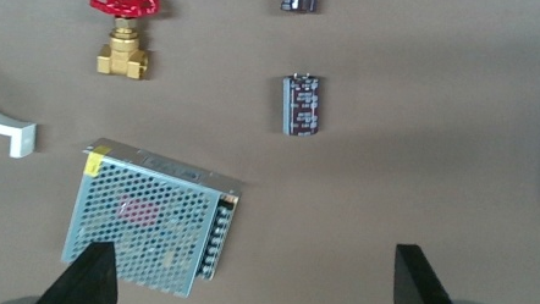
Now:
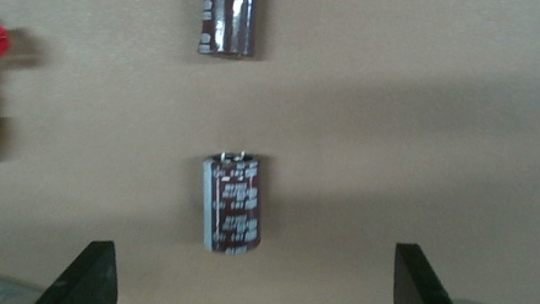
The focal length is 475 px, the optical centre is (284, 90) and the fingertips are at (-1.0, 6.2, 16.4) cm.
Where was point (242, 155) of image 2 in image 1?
[307, 76]
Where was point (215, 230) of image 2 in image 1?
[291, 121]
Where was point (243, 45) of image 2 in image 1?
[310, 5]
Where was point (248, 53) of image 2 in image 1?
[312, 9]
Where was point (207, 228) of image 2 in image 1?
[285, 120]
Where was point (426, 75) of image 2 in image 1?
[429, 24]
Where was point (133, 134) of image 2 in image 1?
[236, 62]
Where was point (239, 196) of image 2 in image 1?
[307, 100]
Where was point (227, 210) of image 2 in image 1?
[299, 108]
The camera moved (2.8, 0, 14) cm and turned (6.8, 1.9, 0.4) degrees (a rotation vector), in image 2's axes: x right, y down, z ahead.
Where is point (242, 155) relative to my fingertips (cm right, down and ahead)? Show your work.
Same point in image 1: (307, 76)
Lens distortion: small
With the camera's turn undone = (307, 76) rotated by (-6.8, -1.9, -0.4) degrees = (291, 132)
Parallax in x = 291 - 242 = 49 px
Pixels from centre = 291 - 284 = 7 px
Depth = (focal length · move right - pixels from centre · move ahead) / parallax = (475 · 2.8 - 7 · 14) / 49 = (1330 - 98) / 49 = 1232 / 49 = 25.1 cm
Right of the camera = (x - centre x) · depth / focal length = (242 - 284) · 25.1 / 475 = -2.2 cm
Down from the camera = (y - centre y) · depth / focal length = (155 - 90) · 25.1 / 475 = 3.4 cm
From the fingertips = (right, down, depth) - fingertips = (-2.2, 3.4, 25.1) - (-1.0, 6.2, 16.4) = (-1.2, -2.8, 8.7) cm
Between the fingers? no
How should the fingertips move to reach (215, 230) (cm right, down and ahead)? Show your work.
Same point in image 1: (291, 121)
Lens distortion: small
With the camera's turn undone = (291, 121) rotated by (-6.8, -1.9, -0.4) degrees = (276, 178)
Parallax in x = 276 - 215 = 61 px
Pixels from centre = 276 - 284 = -8 px
Depth = (focal length · move right - pixels from centre · move ahead) / parallax = (475 · 2.8 - (-8) · 14) / 61 = (1330 - (-112)) / 61 = 1442 / 61 = 23.6 cm
Right of the camera = (x - centre x) · depth / focal length = (215 - 284) · 23.6 / 475 = -3.4 cm
Down from the camera = (y - centre y) · depth / focal length = (230 - 90) · 23.6 / 475 = 7.0 cm
From the fingertips = (right, down, depth) - fingertips = (-3.4, 7.0, 23.6) - (-1.0, 6.2, 16.4) = (-2.4, 0.8, 7.2) cm
Between the fingers? no
